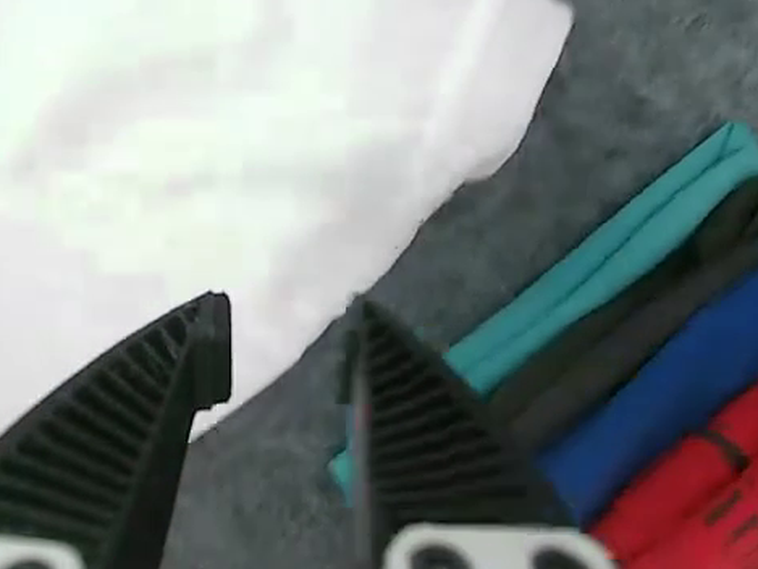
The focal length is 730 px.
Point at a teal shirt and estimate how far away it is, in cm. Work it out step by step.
Pixel: (668, 209)
Edge pixels: (590, 235), (629, 283)
Apparent size = sqrt((629 - 590)^2 + (283 - 235)^2) = 62 px
True size ≈ 1.9 cm
Distance = focal length * true size / apparent size = 730 * 1.9 / 62 = 22.4 cm
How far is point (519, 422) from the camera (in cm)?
20.8
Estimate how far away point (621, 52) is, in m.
0.235
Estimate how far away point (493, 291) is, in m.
0.241
